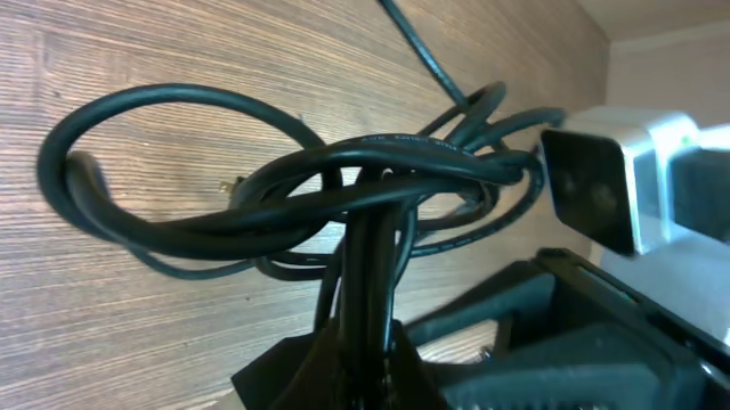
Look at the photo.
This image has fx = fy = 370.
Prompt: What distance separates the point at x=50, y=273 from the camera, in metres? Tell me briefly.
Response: Roughly 0.197 metres from the viewpoint.

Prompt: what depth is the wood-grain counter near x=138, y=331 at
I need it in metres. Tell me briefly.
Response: 0.228 metres, roughly.

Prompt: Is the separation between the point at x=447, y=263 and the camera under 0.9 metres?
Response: Yep.

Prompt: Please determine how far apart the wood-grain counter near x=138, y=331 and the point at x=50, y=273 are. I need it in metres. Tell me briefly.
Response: Estimated: 0.059 metres.

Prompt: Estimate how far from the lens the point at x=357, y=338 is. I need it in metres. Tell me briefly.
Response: It's 0.084 metres away.

